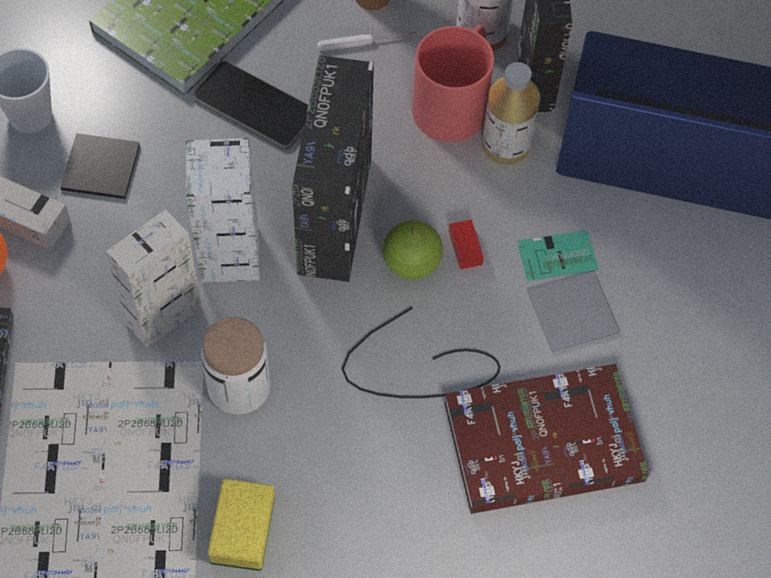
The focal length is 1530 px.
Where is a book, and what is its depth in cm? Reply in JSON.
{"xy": [544, 438], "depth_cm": 165.8}
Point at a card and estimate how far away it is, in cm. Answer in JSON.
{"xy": [557, 255], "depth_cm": 179.3}
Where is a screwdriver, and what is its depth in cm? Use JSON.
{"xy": [352, 41], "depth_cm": 192.0}
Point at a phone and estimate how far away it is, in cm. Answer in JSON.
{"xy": [253, 104], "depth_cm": 187.5}
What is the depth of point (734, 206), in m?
1.811
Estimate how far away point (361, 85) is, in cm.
166.4
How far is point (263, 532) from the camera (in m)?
1.590
